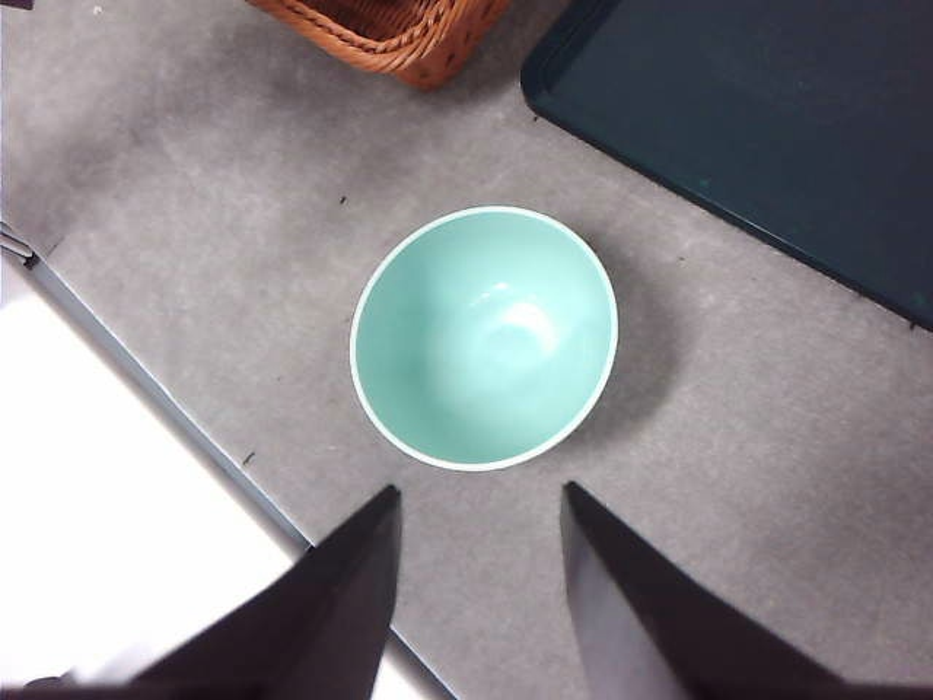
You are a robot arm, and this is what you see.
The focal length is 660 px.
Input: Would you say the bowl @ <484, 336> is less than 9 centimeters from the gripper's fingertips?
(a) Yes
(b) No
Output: (b) No
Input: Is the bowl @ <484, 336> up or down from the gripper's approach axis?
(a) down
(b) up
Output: (a) down
